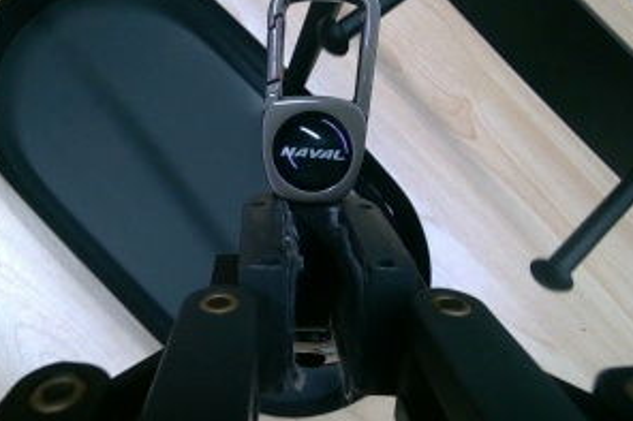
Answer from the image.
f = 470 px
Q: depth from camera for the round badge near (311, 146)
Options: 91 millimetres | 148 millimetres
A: 91 millimetres
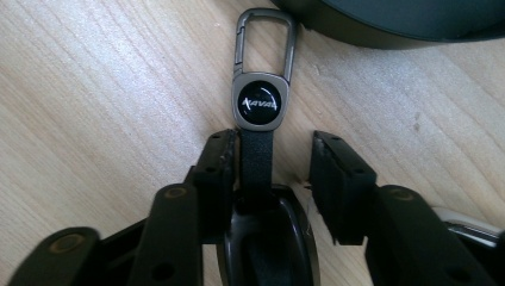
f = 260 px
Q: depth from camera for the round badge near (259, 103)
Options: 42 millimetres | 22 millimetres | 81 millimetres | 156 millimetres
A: 81 millimetres
